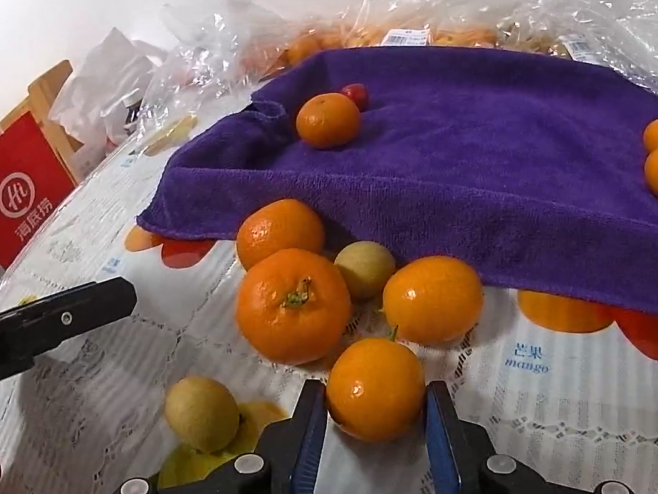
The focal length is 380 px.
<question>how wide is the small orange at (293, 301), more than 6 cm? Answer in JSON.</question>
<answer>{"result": false}</answer>
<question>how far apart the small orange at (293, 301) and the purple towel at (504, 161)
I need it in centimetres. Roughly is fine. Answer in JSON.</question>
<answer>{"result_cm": 15}</answer>
